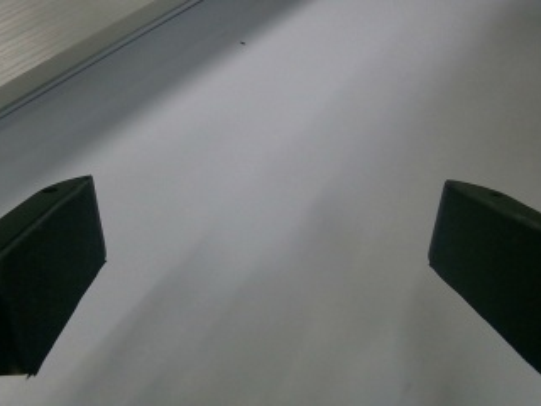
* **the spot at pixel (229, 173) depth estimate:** 15cm.
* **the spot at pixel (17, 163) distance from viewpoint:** 15cm.
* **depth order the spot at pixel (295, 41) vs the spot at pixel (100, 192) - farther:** The spot at pixel (295, 41).
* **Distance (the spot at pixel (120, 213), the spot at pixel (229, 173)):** 5cm.
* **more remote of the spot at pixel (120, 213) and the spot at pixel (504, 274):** The spot at pixel (120, 213).
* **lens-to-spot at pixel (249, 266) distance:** 13cm.
